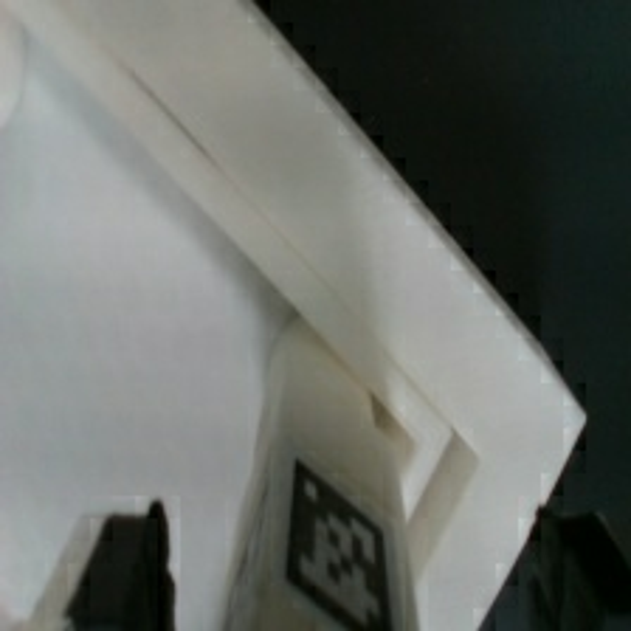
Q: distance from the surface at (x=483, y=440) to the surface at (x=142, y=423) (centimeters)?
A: 10.3 cm.
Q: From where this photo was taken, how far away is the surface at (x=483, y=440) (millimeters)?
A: 115 mm.
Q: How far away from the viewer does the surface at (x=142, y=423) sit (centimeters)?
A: 14.3 cm.
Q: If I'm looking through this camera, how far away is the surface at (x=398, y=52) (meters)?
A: 0.122 m.
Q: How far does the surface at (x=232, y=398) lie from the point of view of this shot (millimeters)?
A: 141 mm.
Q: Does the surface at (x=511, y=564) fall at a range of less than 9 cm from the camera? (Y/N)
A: N.
